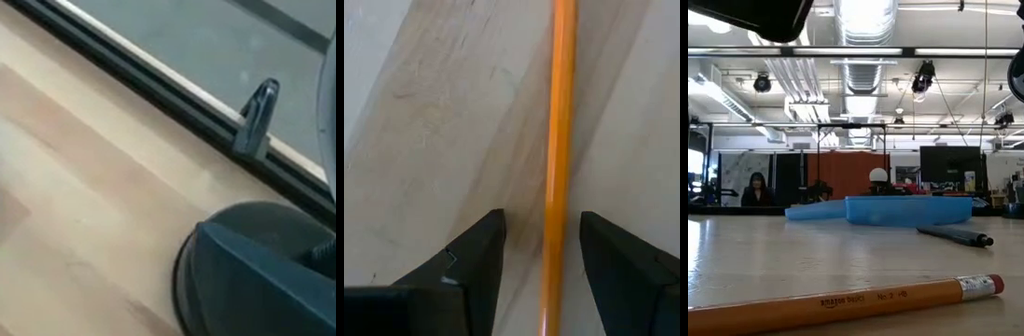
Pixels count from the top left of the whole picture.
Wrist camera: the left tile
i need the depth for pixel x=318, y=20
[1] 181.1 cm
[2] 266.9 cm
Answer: 1
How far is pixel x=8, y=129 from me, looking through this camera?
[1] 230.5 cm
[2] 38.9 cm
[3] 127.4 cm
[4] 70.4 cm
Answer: 2
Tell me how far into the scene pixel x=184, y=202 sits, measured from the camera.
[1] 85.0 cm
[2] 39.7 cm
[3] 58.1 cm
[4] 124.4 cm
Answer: 2
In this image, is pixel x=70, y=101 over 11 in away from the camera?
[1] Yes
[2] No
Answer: 1
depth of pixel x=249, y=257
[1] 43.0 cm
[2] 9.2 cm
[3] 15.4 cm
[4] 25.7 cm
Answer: 2
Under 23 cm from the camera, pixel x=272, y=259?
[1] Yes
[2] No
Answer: 1
